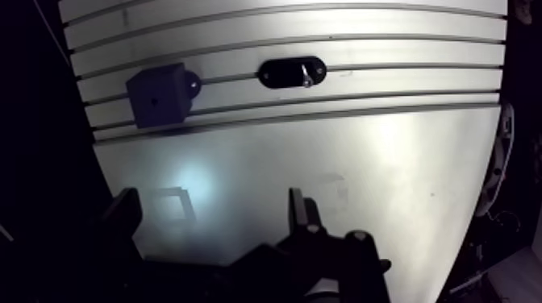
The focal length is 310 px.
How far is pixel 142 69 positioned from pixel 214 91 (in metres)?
0.127

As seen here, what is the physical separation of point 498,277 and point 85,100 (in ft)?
10.240

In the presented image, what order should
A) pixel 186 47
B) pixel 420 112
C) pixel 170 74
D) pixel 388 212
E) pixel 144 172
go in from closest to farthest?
pixel 170 74 < pixel 186 47 < pixel 420 112 < pixel 144 172 < pixel 388 212

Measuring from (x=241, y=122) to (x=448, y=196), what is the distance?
18.25 inches

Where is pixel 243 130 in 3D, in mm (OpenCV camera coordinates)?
(-40, -49, 505)

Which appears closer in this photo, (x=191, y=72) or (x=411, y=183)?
(x=191, y=72)

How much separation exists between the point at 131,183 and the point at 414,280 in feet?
2.432

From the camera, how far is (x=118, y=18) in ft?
1.346

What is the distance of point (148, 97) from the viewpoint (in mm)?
410

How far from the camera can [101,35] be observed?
0.422 metres

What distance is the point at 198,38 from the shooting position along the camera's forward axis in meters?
0.437

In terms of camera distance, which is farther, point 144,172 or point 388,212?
point 388,212

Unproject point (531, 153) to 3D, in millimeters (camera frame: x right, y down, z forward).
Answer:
(1876, -45, 1600)

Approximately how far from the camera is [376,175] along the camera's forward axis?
0.554 m

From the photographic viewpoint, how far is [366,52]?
1.484ft

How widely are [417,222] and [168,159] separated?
53.2 centimetres

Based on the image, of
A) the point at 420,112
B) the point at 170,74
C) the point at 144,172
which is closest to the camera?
the point at 170,74

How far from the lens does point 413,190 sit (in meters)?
0.573

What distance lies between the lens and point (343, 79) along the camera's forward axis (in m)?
0.475

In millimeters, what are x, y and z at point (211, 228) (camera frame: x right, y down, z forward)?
(-113, 139, 609)

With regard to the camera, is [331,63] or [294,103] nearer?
[331,63]

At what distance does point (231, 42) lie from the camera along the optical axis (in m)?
0.442
